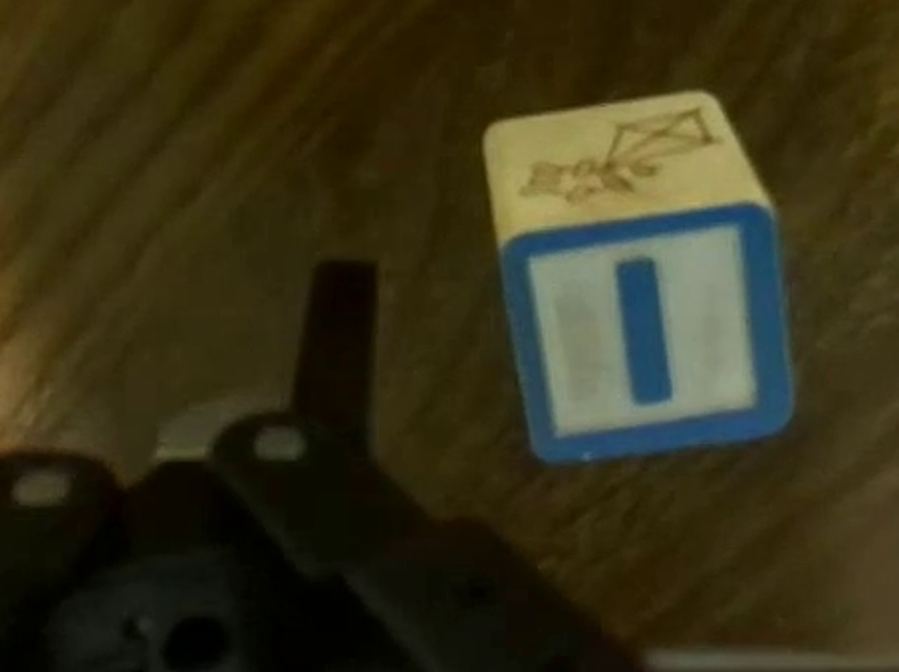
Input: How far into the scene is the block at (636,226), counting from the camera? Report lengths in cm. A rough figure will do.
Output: Approximately 15 cm.
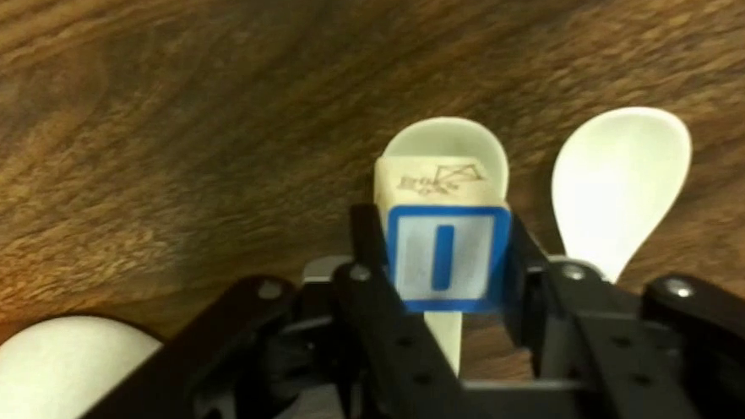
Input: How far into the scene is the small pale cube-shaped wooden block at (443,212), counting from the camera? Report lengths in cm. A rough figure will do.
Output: Approximately 15 cm.
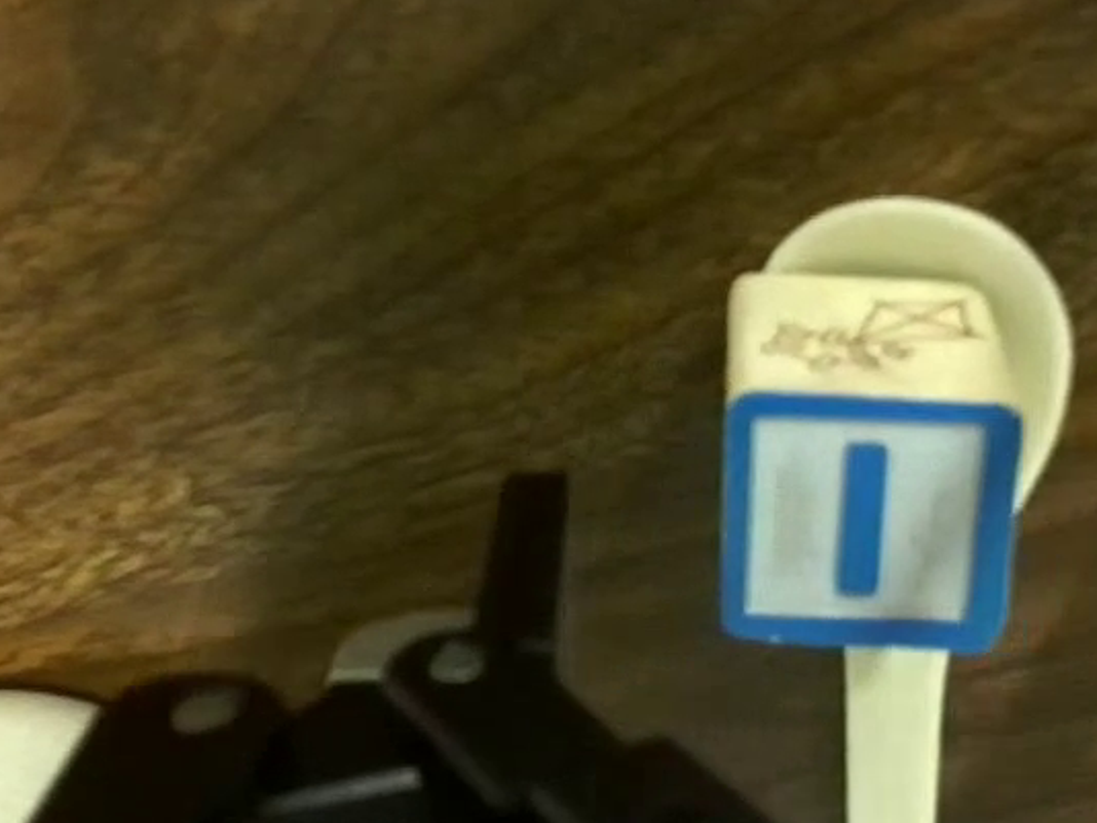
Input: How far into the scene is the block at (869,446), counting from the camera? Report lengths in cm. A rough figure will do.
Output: Approximately 15 cm.
